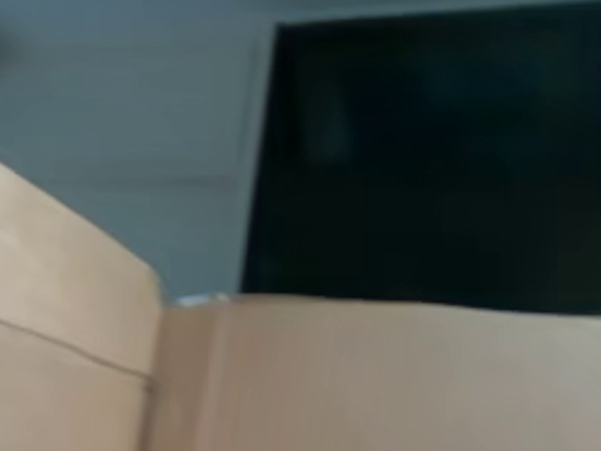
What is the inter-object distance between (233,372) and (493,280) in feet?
5.834

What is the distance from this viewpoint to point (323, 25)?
10.426ft

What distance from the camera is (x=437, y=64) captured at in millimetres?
2926

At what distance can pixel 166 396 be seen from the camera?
1005 millimetres

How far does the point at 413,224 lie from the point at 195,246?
0.834 meters

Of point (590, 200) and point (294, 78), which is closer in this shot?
point (590, 200)

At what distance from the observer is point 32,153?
3.467 m

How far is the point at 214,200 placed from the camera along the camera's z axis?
3053mm

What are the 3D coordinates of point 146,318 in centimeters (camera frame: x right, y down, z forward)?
(-19.4, 12.0, 101.6)

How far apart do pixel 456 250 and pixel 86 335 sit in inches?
75.98

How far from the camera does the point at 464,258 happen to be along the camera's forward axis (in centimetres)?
265.1

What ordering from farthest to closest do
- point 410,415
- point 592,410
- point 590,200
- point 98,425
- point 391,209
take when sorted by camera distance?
1. point 391,209
2. point 590,200
3. point 98,425
4. point 410,415
5. point 592,410

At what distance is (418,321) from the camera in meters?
0.878

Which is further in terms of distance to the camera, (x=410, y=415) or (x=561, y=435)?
(x=410, y=415)

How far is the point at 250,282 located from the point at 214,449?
1987 mm

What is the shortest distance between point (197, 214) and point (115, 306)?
2119mm

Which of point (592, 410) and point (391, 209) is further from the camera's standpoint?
point (391, 209)

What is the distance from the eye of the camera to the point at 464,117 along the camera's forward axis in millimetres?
2818

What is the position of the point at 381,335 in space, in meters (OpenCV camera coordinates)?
(0.094, 0.127, 0.892)

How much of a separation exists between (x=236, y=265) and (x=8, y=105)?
1.401 meters

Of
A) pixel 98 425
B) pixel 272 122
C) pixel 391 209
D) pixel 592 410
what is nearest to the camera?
pixel 592 410

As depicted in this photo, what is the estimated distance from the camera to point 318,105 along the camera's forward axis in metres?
3.062

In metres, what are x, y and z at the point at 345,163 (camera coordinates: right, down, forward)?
(0.171, -0.222, 2.941)
